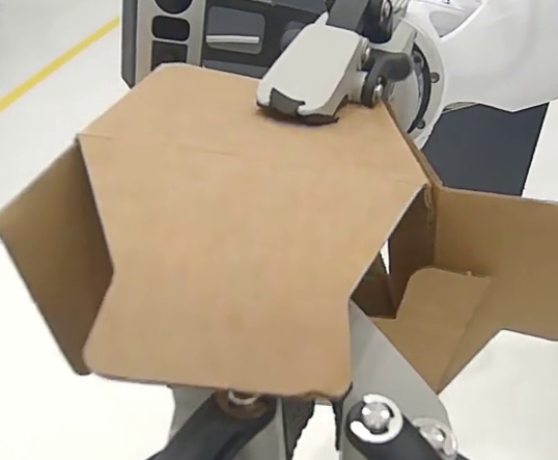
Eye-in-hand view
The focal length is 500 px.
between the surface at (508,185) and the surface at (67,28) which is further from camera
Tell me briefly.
The surface at (67,28) is deeper.

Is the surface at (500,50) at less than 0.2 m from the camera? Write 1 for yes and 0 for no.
0

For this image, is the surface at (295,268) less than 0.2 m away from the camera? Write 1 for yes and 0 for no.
1

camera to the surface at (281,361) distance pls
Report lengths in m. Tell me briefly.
Estimated at 0.081 m.

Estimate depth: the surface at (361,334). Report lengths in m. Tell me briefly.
The surface at (361,334) sits about 0.107 m away.

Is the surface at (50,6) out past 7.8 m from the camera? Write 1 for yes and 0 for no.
0

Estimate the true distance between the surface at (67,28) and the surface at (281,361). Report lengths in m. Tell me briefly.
Approximately 3.908 m.

